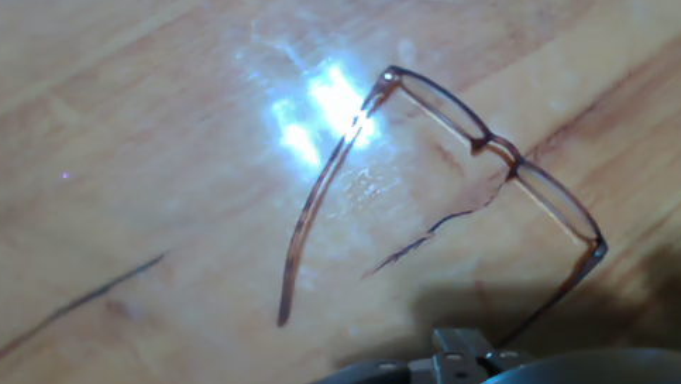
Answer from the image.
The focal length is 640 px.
Operator: If I'm looking through this camera, how far away is the point at 200,181? In inches, please.
Robot: Close to 12.9 inches.
Operator: If I'm looking through this camera, how far away is the point at 278,215? In inches, please.
Robot: Close to 12.8 inches.
Operator: If I'm looking through this camera, how far away is the point at 334,191? In inches, please.
Robot: Close to 12.7 inches.
Operator: If I'm looking through this camera, how far away is the point at 102,335? In inches, please.
Robot: Close to 13.0 inches.
